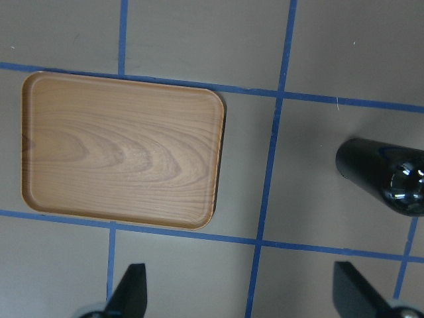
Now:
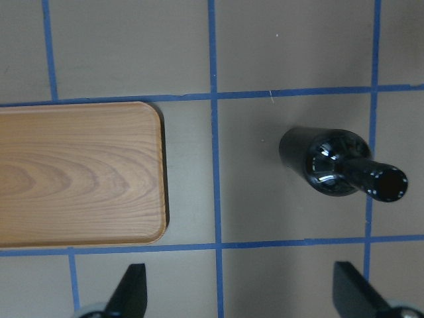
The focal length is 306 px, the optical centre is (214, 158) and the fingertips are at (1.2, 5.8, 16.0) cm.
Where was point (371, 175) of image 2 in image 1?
out of view
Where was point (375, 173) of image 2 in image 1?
out of view
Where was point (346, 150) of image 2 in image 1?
out of view
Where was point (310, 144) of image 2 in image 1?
[388, 161]
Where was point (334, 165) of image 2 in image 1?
[420, 188]
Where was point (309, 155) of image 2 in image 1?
[387, 171]
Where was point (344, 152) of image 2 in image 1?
out of view
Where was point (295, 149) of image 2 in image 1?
[363, 161]
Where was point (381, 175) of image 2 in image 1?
out of view
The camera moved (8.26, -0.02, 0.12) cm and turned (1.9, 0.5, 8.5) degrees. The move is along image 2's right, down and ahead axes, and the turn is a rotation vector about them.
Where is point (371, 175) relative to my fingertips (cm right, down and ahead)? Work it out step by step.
Match in image 1: out of view, so can't triangulate
Depth by eye ≈ 23.7 cm
Right of the camera = (x − centre x) × depth / focal length = (371 − 214) × 23.7 / 306 = 12.2 cm
Down from the camera = (y − centre y) × depth / focal length = (175 − 158) × 23.7 / 306 = 1.3 cm
Offset = (right, down, depth) − fingertips = (12.2, 1.3, 23.7) − (1.2, 5.8, 16.0) = (11.0, -4.5, 7.7) cm
Between the fingers? no
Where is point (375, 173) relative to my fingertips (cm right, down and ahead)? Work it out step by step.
Match in image 1: out of view, so can't triangulate
Depth by eye ≈ 23.4 cm
Right of the camera = (x − centre x) × depth / focal length = (375 − 214) × 23.4 / 306 = 12.3 cm
Down from the camera = (y − centre y) × depth / focal length = (173 − 158) × 23.4 / 306 = 1.1 cm
Offset = (right, down, depth) − fingertips = (12.3, 1.1, 23.4) − (1.2, 5.8, 16.0) = (11.1, -4.7, 7.4) cm
Between the fingers? no
